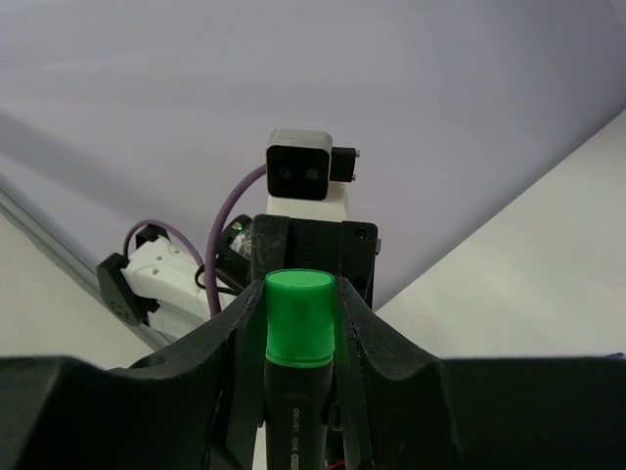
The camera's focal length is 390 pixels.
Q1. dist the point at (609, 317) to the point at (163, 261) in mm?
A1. about 489 mm

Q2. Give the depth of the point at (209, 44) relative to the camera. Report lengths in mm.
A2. about 640 mm

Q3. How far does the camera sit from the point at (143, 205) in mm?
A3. about 728 mm

